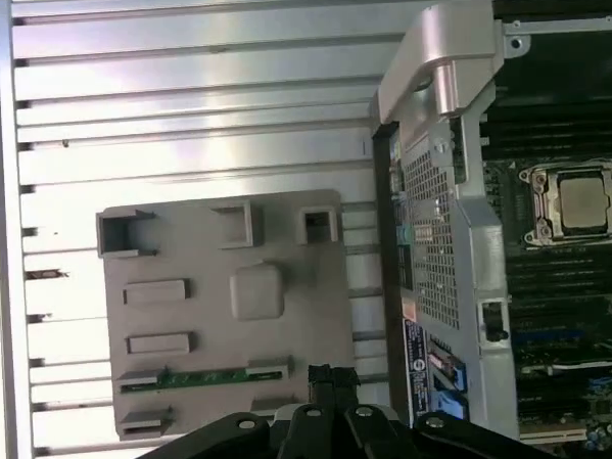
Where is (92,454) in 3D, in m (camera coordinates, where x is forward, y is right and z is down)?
(0.363, -0.194, 0.204)

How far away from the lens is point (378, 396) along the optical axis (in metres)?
0.369

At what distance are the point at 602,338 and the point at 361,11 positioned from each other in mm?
372

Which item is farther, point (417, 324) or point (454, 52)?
point (417, 324)

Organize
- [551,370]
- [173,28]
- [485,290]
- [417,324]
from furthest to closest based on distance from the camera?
[173,28] > [551,370] > [417,324] > [485,290]

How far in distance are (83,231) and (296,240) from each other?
19.8 centimetres

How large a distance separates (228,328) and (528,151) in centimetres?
31.2

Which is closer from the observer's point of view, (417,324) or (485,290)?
(485,290)

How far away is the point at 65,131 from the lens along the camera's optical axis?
0.374 metres

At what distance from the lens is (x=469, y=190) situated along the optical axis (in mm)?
223

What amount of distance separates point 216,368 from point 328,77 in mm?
286

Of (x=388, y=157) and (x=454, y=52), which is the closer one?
(x=454, y=52)

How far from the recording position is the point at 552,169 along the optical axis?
35.9 centimetres

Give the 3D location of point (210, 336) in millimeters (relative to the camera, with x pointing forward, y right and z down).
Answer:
(360, -84, 95)

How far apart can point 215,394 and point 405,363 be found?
0.560 ft

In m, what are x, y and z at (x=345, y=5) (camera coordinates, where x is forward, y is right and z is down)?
(0.382, 0.038, -0.213)

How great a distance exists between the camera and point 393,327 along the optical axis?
358mm

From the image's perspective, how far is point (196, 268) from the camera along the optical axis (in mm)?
362

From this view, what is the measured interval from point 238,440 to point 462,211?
163 mm

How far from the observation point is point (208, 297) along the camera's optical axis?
36.1 centimetres

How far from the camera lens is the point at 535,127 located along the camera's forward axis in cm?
36.2

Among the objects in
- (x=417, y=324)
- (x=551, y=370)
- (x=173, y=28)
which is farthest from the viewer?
(x=173, y=28)

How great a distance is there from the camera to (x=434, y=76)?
0.731 ft
